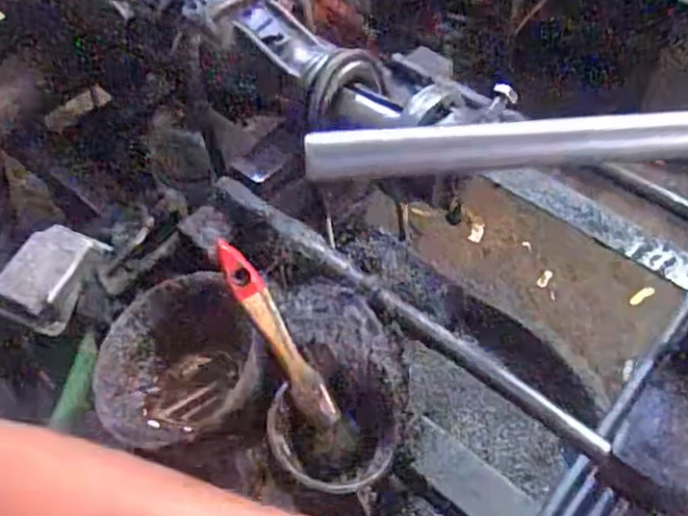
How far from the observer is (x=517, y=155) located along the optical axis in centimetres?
26.8

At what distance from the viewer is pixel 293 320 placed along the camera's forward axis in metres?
0.481

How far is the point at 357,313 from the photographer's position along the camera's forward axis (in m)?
0.463

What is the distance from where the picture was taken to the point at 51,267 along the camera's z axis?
0.557 m

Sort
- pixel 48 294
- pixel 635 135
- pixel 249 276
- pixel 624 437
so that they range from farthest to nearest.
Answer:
1. pixel 48 294
2. pixel 249 276
3. pixel 624 437
4. pixel 635 135

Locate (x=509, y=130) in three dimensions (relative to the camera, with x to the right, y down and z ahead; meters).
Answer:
(0.064, -0.049, 0.262)

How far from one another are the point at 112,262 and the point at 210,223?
0.315ft

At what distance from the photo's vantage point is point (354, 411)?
0.465 meters

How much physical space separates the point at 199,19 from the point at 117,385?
28.0 centimetres

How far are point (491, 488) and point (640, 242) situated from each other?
0.863ft

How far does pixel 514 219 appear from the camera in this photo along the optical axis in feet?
4.303

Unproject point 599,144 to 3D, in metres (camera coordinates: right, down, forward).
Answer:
(0.101, -0.045, 0.267)

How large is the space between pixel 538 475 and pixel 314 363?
172mm

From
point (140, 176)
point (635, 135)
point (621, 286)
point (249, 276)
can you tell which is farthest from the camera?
point (621, 286)

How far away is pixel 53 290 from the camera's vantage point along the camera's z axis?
1.802ft

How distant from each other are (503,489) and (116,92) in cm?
51.9

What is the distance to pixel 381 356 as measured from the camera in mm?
458

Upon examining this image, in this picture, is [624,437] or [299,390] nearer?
[624,437]

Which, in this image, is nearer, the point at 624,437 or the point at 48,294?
the point at 624,437

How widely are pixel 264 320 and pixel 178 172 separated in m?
0.343

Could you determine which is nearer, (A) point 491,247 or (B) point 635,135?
(B) point 635,135

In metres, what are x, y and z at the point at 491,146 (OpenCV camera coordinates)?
(0.057, -0.043, 0.264)

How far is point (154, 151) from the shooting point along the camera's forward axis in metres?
0.729
